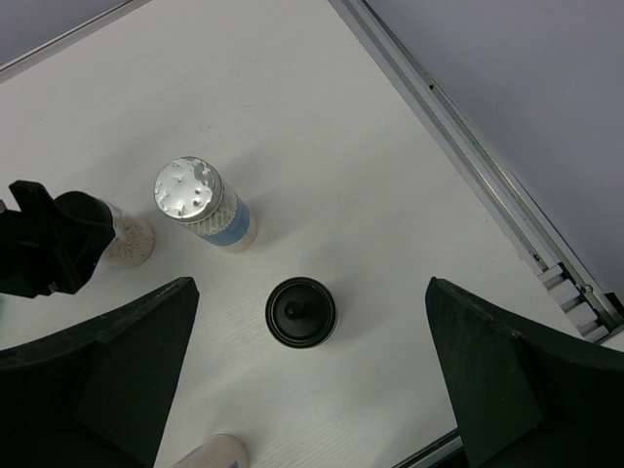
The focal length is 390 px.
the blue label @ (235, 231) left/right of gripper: left
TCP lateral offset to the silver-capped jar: 10 cm to the left
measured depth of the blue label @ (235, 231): 39 cm
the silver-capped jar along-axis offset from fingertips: 15 cm
